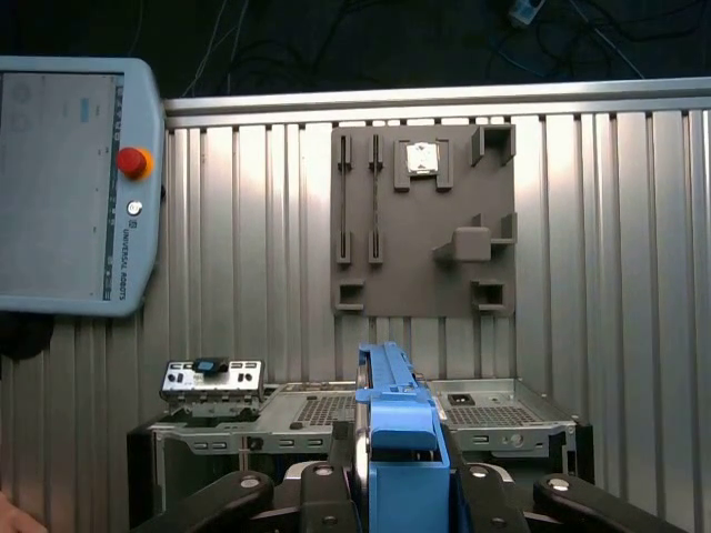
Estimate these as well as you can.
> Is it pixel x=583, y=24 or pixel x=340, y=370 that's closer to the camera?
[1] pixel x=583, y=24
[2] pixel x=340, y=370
[2]
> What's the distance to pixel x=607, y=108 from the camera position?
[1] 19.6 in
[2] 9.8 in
[1]
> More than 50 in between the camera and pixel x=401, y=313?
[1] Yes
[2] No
[2]
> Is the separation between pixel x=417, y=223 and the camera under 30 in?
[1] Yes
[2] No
[1]
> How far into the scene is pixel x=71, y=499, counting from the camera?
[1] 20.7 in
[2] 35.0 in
[1]
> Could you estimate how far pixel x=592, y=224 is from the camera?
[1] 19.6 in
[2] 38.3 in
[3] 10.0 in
[1]
